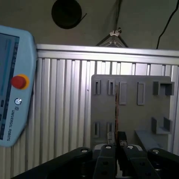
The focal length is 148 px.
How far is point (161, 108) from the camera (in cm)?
38.4
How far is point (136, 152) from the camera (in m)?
0.113
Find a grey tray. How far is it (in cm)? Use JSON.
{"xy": [133, 112], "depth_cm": 38.4}
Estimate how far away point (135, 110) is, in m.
0.384
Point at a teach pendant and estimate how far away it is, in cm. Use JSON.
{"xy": [2, 85], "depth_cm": 36.1}
